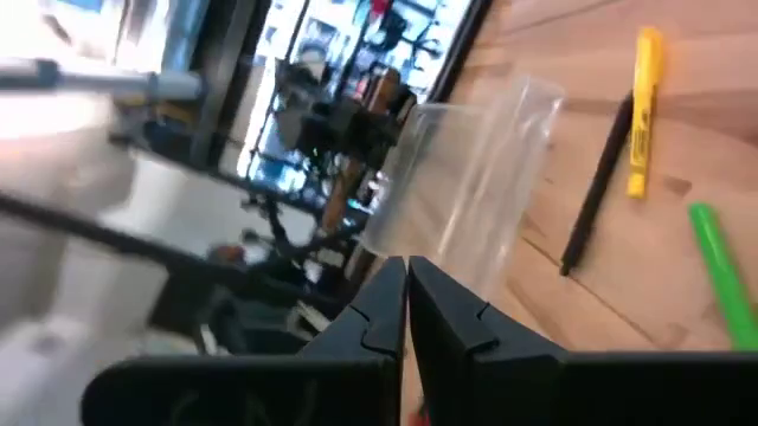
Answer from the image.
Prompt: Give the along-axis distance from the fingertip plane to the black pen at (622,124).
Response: 18.3 cm

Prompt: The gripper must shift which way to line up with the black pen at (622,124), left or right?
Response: right

